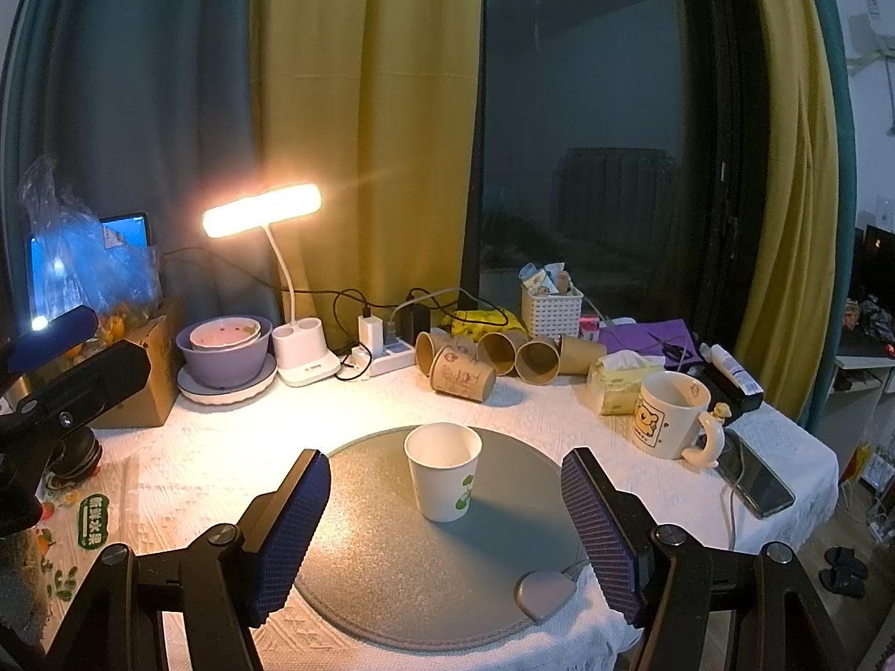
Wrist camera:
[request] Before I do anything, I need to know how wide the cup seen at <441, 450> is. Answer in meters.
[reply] 0.059 meters
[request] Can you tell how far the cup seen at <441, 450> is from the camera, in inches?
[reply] 15.8 inches
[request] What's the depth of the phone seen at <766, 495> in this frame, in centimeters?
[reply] 34.7 centimeters
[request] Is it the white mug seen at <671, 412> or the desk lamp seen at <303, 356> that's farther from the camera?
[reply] the desk lamp
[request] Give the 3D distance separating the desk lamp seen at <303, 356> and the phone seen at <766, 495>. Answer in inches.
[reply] 28.2 inches
